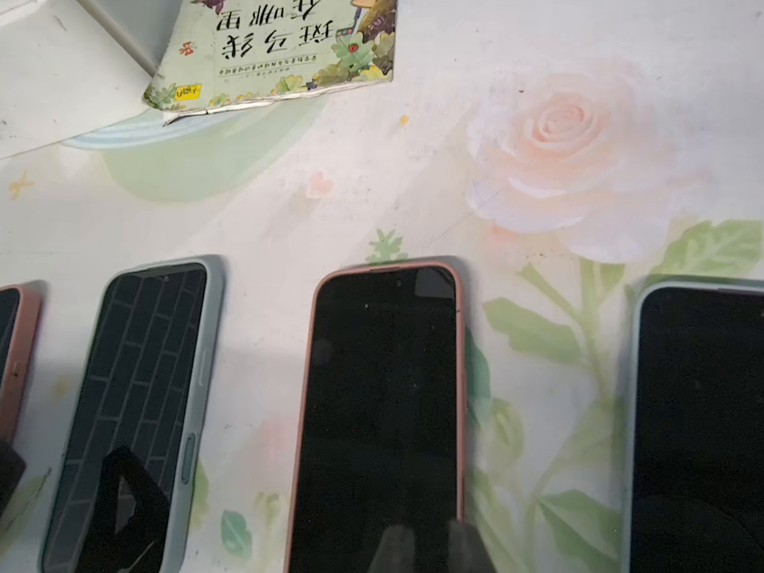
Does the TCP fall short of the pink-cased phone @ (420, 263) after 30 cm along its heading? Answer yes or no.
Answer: no
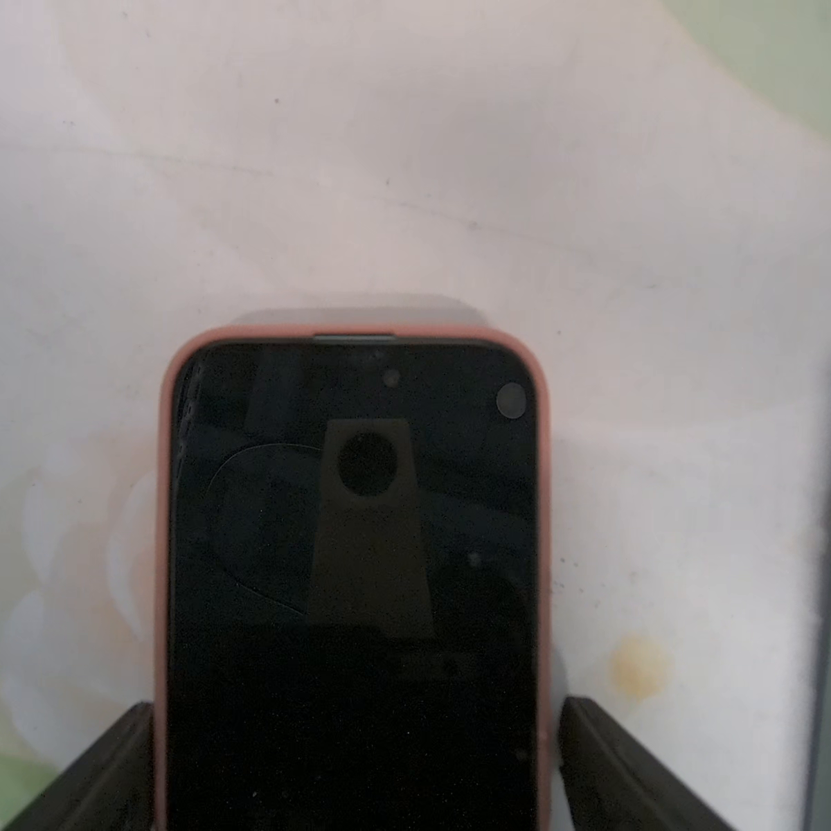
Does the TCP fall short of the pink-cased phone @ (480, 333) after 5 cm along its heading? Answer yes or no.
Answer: no
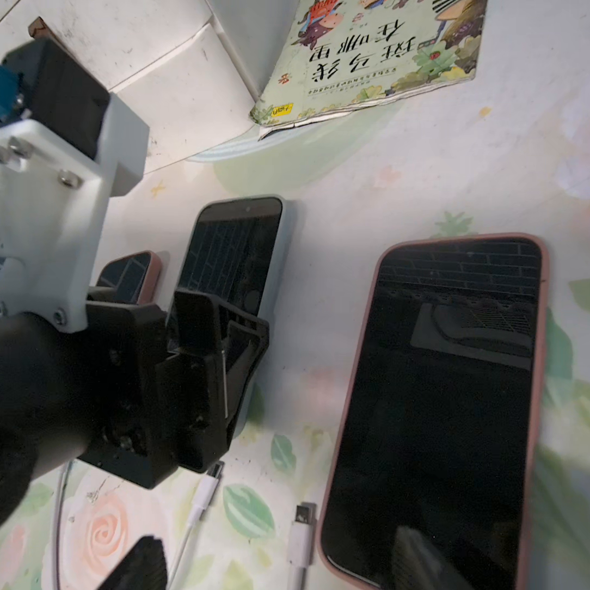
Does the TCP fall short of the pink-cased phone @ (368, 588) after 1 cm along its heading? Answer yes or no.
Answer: yes
